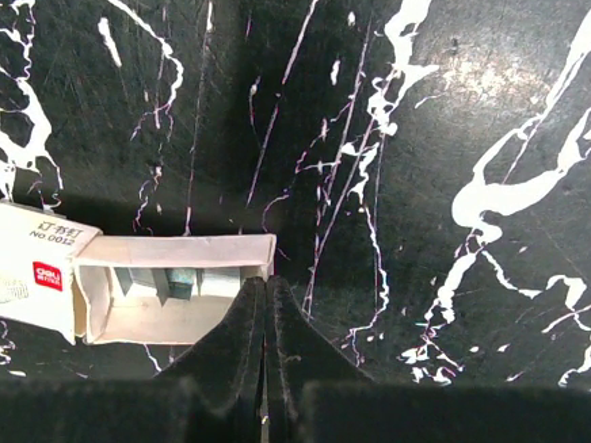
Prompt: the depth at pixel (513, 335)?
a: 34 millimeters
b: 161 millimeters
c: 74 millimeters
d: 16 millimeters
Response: b

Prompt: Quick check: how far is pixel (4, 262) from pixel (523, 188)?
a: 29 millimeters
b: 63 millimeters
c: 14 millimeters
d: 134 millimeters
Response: d

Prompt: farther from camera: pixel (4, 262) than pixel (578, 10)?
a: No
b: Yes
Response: b

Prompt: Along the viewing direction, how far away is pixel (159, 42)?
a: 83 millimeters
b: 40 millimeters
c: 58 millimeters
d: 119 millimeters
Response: d

